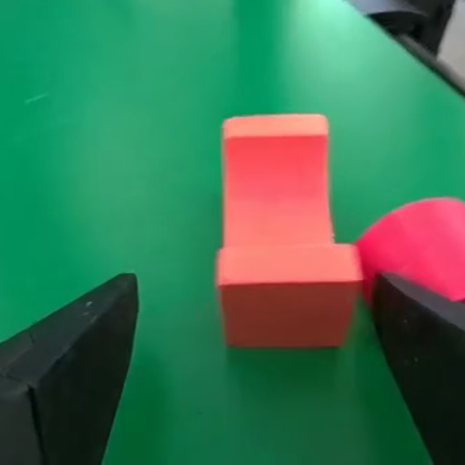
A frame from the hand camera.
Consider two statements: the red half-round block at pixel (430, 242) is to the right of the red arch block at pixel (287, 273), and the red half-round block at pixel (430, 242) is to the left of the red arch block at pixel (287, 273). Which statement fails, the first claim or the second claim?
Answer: the second claim
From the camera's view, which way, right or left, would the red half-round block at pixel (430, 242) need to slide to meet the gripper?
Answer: left
